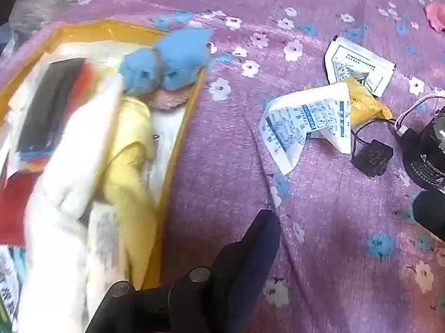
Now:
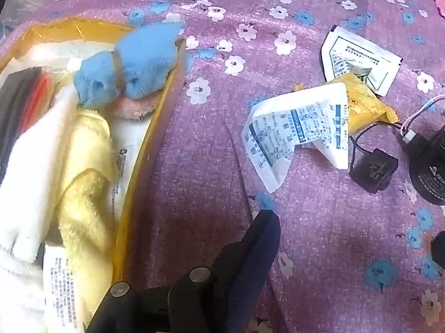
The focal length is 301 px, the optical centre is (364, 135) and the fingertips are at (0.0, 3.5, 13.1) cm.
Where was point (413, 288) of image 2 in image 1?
[408, 258]
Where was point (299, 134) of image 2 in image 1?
[310, 122]
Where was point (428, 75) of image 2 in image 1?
[418, 79]
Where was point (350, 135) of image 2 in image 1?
[352, 128]
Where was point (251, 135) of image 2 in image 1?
[267, 125]
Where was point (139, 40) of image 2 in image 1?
[175, 40]
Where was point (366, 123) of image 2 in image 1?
[365, 119]
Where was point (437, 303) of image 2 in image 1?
[430, 273]
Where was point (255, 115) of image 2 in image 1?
[271, 109]
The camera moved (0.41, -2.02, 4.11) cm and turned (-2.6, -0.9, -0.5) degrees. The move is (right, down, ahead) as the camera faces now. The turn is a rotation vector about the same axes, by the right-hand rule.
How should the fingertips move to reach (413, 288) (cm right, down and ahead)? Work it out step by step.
In image 1: (408, 258)
Lens distortion: too large to triangulate
Depth ≈ 20.3 cm
Right of the camera ≈ 3.7 cm
Down from the camera ≈ 11.5 cm
Offset = (right, down, depth) − fingertips = (3.7, 11.5, 20.3) − (0.0, 3.5, 13.1) = (3.7, 8.0, 7.2) cm
Would the fingertips close on that exact spot? no
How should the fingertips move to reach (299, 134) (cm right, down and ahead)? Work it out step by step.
In image 1: (310, 122)
Lens distortion: small
With the camera's turn undone = (310, 122) rotated by (2.6, 0.9, 0.5) degrees = (315, 108)
Parallax in y = 108 − 134 = -26 px
Pixels from centre = 108 − 135 = -27 px
Depth = (focal length × move down − pixels from centre × move ahead) / parallax = (301 × (-2.02) − (-27) × 4.11) / (-26) = (-608.02 − (-110.97)) / (-26) = -497.05 / (-26) = 19.1 cm
Right of the camera = (x − centre x) × depth / focal length = (299 − 364) × 19.1 / 301 = -4.1 cm
Down from the camera = (y − centre y) × depth / focal length = (134 − 135) × 19.1 / 301 = -0.1 cm
Offset = (right, down, depth) − fingertips = (-4.1, -0.1, 19.1) − (0.0, 3.5, 13.1) = (-4.1, -3.6, 6.0) cm
Would the fingertips close on that exact spot? no
